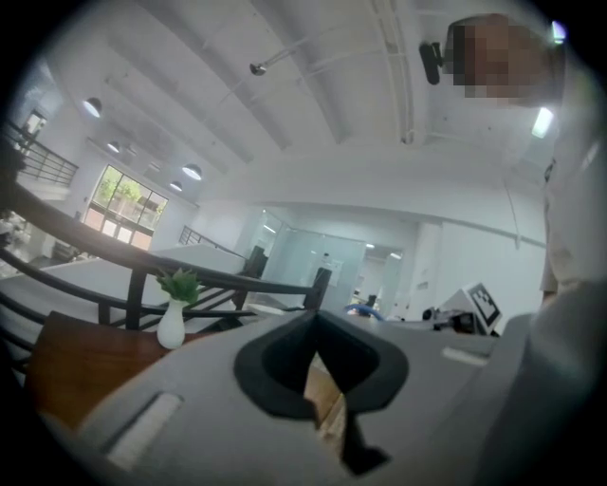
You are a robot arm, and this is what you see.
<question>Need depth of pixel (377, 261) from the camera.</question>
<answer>about 3.70m</answer>
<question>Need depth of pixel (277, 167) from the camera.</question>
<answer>about 3.03m</answer>
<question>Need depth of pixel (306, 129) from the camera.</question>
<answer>about 2.57m</answer>
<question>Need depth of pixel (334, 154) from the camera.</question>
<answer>about 2.39m</answer>
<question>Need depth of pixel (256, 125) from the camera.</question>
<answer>about 2.61m</answer>
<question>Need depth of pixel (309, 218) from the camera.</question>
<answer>about 4.42m</answer>
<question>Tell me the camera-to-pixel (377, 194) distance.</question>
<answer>about 1.72m</answer>
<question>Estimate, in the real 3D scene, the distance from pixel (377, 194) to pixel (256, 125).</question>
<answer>about 3.04m</answer>
